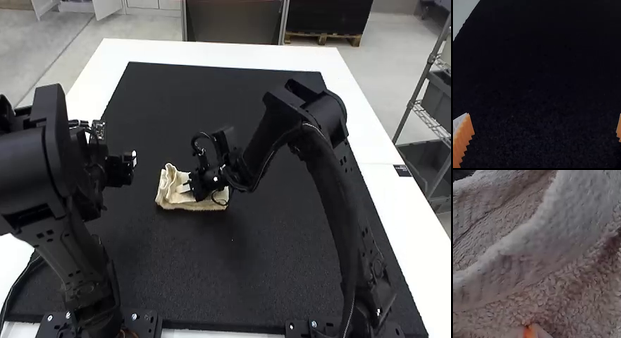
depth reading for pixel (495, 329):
0.129 metres.
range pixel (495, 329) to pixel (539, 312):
0.016 metres.
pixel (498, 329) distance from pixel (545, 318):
0.016 metres.
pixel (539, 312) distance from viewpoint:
0.128 metres.
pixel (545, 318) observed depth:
0.128 metres.
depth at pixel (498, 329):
0.129 metres.
